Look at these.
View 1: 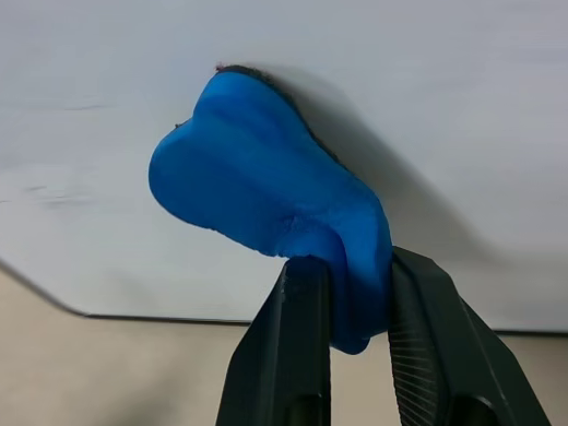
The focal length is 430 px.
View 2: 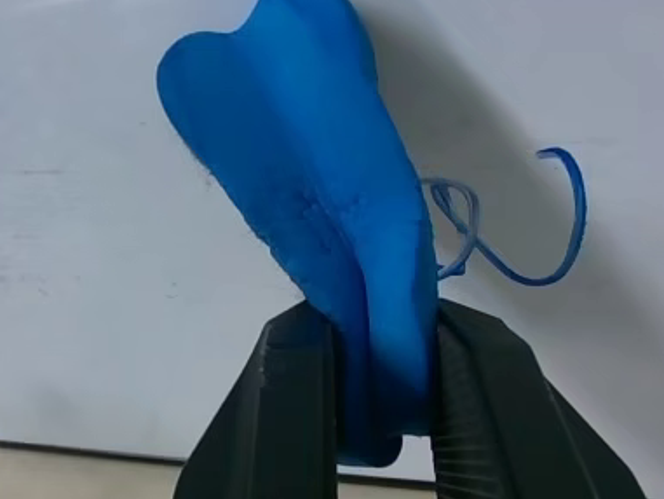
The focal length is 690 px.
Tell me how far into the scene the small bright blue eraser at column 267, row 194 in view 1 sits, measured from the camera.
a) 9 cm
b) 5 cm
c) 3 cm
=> a) 9 cm
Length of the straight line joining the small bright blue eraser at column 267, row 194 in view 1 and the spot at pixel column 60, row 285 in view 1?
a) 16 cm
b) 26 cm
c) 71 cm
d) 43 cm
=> a) 16 cm
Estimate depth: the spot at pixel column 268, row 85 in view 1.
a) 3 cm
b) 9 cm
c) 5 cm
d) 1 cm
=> b) 9 cm
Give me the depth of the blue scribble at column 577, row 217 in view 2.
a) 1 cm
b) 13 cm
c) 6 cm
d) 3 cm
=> b) 13 cm
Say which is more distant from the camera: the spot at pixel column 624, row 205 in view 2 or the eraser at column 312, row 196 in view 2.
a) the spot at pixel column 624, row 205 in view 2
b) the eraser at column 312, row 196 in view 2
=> a) the spot at pixel column 624, row 205 in view 2
